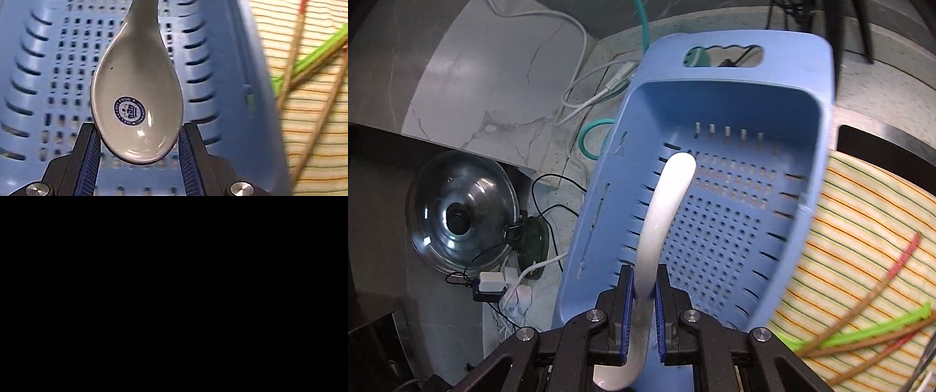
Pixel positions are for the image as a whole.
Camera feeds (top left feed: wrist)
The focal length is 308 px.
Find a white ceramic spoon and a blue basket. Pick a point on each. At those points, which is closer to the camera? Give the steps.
White ceramic spoon: at (137, 89), depth ≈ 13.4 cm
Blue basket: at (25, 39), depth ≈ 24.5 cm
Depths: 13.4 < 24.5
Closer to the camera: white ceramic spoon
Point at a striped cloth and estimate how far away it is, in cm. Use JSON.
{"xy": [335, 160], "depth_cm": 18.3}
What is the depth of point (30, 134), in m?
0.21
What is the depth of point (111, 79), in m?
0.13
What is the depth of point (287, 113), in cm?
20.4
